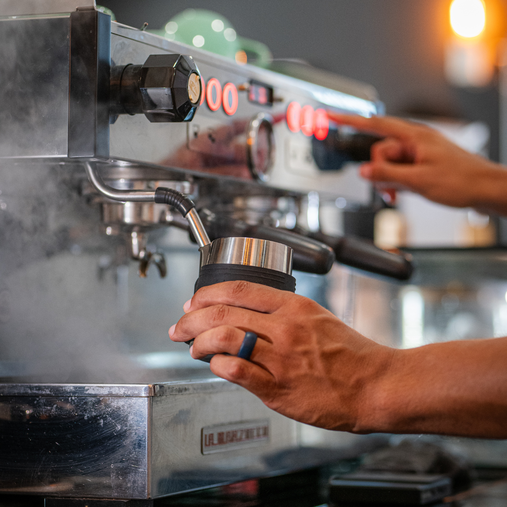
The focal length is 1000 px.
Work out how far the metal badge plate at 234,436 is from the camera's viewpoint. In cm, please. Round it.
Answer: 101 cm
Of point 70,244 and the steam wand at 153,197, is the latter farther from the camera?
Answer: no
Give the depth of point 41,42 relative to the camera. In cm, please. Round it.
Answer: 89 cm
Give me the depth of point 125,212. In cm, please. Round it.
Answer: 101 cm
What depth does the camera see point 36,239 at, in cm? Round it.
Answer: 108 cm
